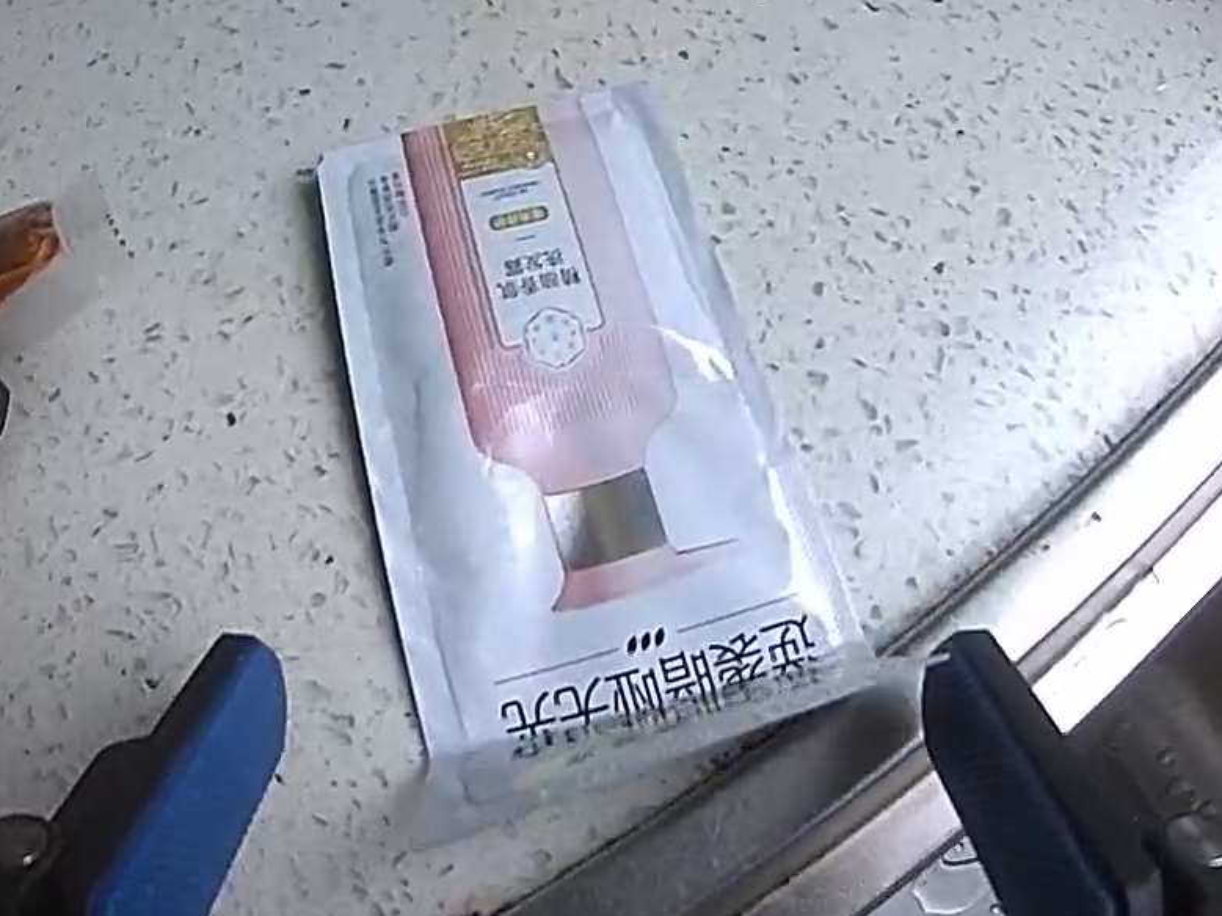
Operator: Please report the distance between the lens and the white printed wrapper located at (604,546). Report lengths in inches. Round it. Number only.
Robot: 6
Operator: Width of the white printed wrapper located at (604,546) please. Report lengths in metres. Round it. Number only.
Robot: 0.07
